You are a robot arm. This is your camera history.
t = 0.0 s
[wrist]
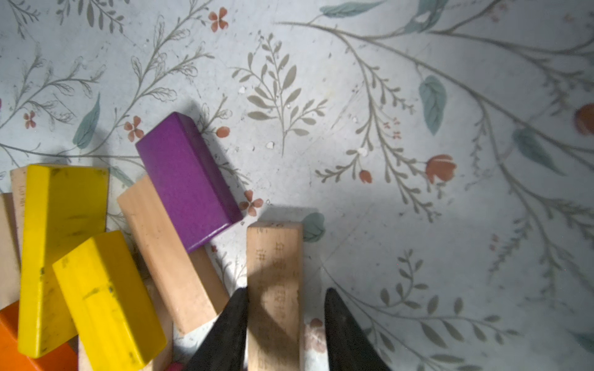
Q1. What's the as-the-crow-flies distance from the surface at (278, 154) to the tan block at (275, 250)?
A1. About 4.3 cm.

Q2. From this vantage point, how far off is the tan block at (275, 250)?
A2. About 8.8 cm.

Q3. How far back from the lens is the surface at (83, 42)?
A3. About 13.0 cm.

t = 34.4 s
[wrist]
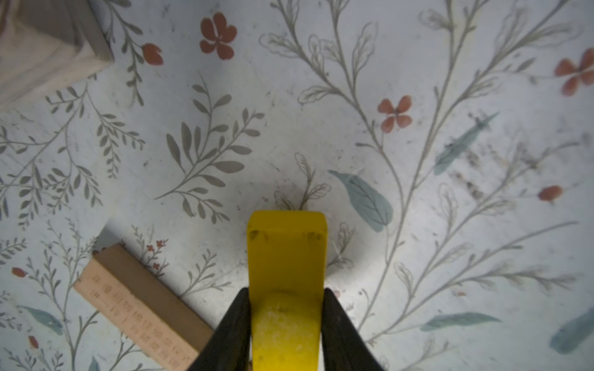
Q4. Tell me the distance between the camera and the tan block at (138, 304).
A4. About 10.4 cm.

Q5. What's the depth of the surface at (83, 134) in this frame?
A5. About 10.5 cm.

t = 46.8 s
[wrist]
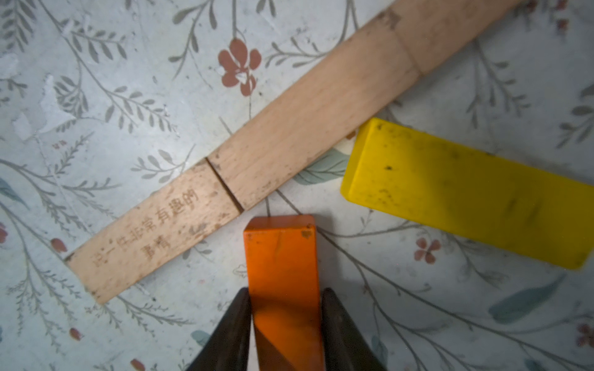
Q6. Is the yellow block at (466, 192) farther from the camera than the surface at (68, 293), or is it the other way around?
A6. The surface at (68, 293).

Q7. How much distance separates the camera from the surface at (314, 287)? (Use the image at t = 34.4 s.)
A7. About 8.0 cm.

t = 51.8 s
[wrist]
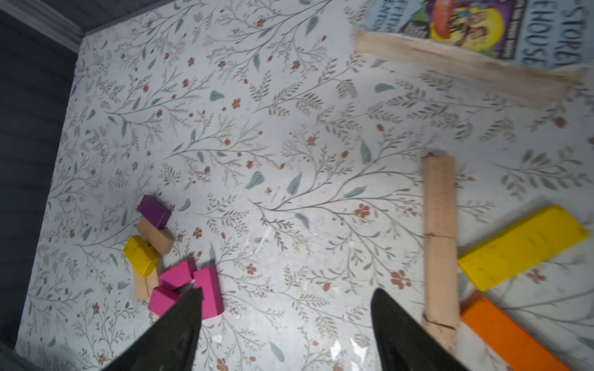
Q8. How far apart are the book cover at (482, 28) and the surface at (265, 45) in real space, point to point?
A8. About 26.9 cm.

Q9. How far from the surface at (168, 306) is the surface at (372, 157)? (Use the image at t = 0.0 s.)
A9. About 12.0 cm.

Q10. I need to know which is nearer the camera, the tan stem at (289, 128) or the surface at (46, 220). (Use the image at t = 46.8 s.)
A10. The tan stem at (289, 128).

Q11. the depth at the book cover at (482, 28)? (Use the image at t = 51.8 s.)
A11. About 20.4 cm.

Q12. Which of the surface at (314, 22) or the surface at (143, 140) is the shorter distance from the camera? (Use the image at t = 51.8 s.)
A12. The surface at (314, 22).

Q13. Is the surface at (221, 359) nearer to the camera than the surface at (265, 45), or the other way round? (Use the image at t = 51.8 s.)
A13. The surface at (221, 359).

